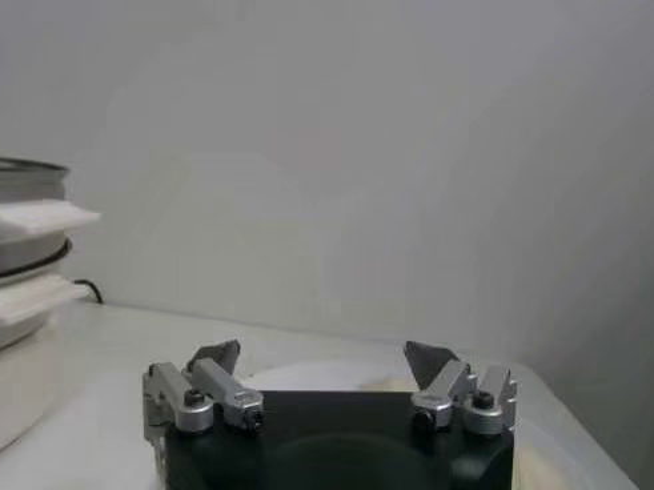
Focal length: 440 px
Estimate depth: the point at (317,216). 61.9 centimeters
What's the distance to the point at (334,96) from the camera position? 58.7 centimeters
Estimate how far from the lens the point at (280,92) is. 59.3 centimeters
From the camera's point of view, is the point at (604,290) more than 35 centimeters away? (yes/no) yes
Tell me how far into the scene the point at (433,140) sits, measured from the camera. 58.8 centimeters
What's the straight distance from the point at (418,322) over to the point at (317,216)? 21.2 centimeters
